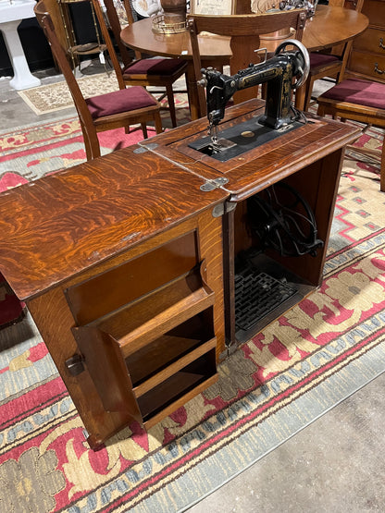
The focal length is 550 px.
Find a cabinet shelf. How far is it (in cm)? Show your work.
Position in the image: (156, 312)
Edge pixels: (111, 335), (207, 287)
Size in pixels = √((207 - 111)² + (335 - 287)²) = 107 px
True size ≈ 25.0 cm
Distance from the camera = focal length × true size / size in pixels = 550 × 25.0 / 107 = 128.5 cm
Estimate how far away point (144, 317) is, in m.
1.26
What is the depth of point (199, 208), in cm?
123.2
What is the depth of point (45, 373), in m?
1.63
